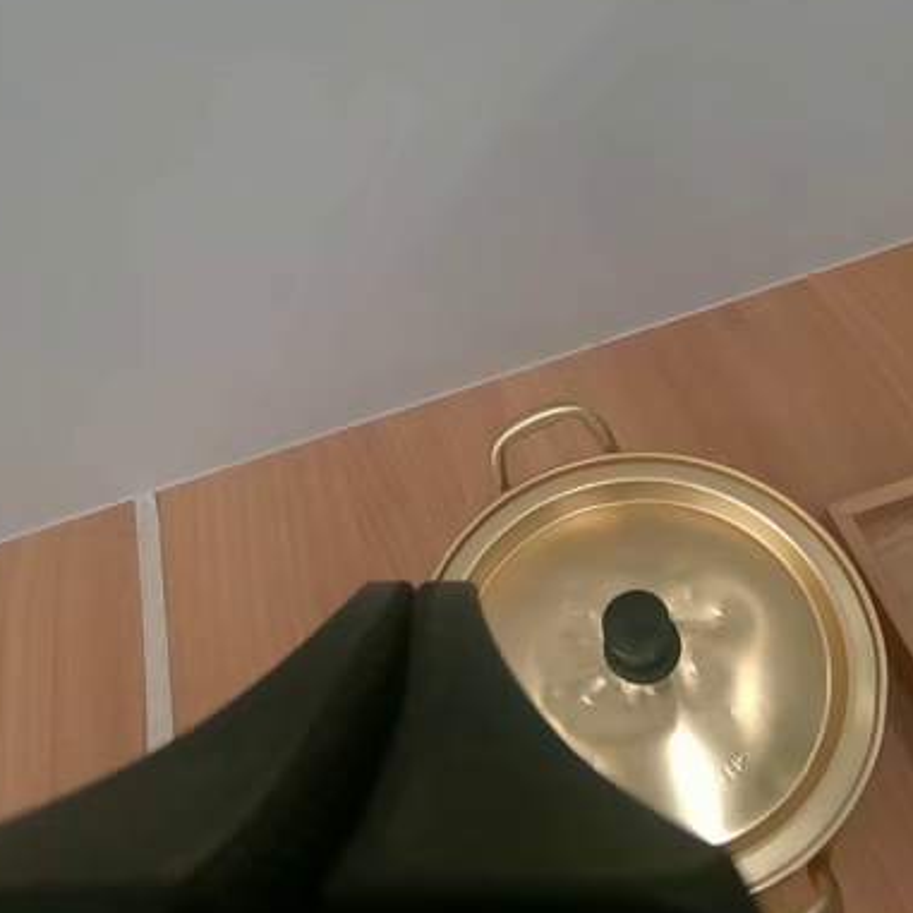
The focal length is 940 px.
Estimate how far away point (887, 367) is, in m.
0.48
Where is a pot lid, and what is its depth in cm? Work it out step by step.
Position in the image: (669, 650)
Edges: (537, 478), (857, 799)
Size in the image = sqrt((857 - 537)^2 + (799 - 478)^2) = 453 px
Real size ≈ 16.4 cm
Depth = focal length * real size / size in the image = 940 * 16.4 / 453 = 34.0 cm
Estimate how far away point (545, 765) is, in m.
0.07
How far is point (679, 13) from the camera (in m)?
0.38
